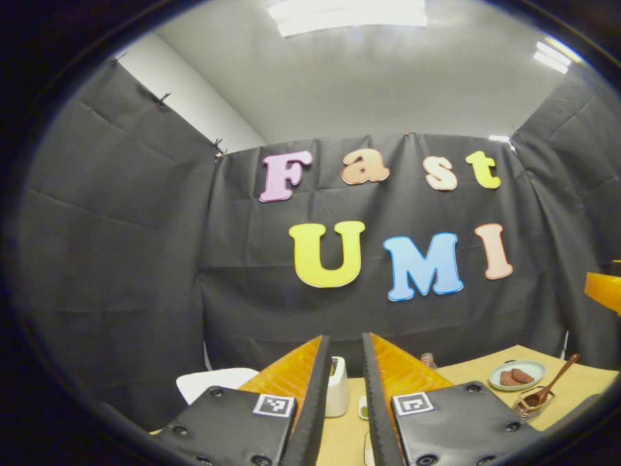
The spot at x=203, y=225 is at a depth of 1.21 m.
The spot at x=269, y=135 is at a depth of 2.98 m.
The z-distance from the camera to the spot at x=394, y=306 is 0.84 m.
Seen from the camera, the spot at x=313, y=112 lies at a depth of 2.45 m.
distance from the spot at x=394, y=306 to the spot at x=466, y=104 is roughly 2.65 m
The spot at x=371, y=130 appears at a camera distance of 2.63 m.
